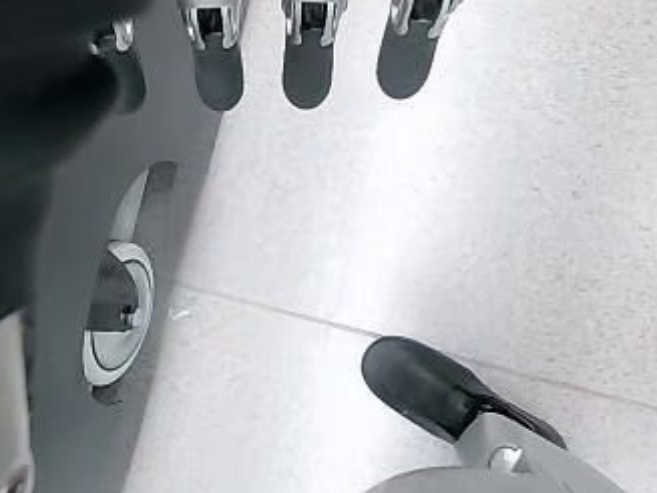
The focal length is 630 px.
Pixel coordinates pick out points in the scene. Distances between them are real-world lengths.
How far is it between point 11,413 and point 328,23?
0.140 meters

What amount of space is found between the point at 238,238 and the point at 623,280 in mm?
362

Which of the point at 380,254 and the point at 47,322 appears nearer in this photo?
the point at 47,322

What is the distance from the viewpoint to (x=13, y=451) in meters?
0.081

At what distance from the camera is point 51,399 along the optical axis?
0.439 meters

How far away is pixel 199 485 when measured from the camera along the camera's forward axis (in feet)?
2.005

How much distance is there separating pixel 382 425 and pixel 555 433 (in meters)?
0.148

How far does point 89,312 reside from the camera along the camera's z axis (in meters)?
0.479

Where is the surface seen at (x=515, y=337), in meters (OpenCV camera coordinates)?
(0.170, 0.085, 0.626)

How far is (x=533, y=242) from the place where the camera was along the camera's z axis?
0.640m

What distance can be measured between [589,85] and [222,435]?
494 millimetres

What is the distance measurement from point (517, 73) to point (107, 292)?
1.488 ft

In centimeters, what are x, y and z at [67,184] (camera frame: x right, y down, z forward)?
(-16.8, -4.0, 38.7)

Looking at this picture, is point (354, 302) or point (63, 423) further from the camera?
point (354, 302)

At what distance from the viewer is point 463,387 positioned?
0.567 metres

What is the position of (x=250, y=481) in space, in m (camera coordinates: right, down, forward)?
(-0.077, 0.232, 0.612)

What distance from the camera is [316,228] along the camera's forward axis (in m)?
0.655

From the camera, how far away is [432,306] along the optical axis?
0.635m

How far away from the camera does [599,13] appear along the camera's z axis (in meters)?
0.674

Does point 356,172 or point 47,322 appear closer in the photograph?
point 47,322

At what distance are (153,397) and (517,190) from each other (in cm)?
41.5
